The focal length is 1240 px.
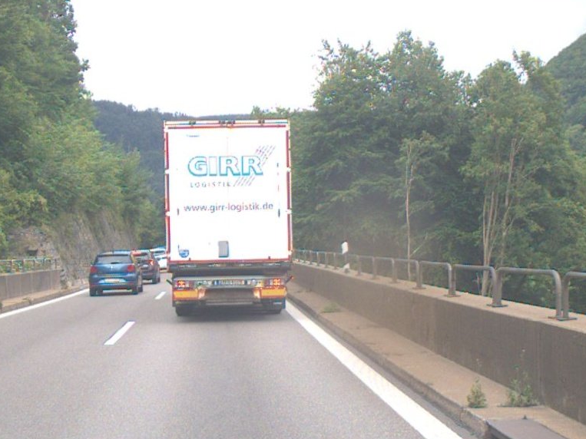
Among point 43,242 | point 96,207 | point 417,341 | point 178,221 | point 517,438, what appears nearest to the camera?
point 517,438

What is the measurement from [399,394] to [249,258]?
38.4 ft

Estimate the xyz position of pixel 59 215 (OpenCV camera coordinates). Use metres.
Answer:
(-11.36, -0.21, 59.84)

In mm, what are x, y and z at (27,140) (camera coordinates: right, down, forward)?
(-12780, -3653, 59137)

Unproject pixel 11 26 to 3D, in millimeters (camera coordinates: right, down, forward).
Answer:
(-12601, -8230, 55104)

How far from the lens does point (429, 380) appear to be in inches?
505

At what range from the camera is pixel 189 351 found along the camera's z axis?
18038 mm

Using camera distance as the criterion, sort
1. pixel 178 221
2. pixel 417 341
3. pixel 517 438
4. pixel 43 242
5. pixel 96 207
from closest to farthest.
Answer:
1. pixel 517 438
2. pixel 417 341
3. pixel 178 221
4. pixel 43 242
5. pixel 96 207

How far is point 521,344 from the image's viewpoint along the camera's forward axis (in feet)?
38.7

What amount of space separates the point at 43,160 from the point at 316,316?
118 ft

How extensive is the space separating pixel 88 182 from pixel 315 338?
4696 cm

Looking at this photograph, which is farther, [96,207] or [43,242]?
[96,207]

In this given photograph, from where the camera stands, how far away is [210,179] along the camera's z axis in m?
24.4

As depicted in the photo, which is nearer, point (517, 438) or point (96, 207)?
point (517, 438)

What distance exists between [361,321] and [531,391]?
11138mm

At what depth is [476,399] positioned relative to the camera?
10.9 metres

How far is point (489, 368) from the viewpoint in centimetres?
1313

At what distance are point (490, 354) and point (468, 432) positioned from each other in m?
2.88

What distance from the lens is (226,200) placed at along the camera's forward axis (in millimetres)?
24373

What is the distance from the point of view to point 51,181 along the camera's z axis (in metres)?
57.2

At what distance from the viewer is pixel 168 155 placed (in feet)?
79.8

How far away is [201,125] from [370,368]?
9.96 meters
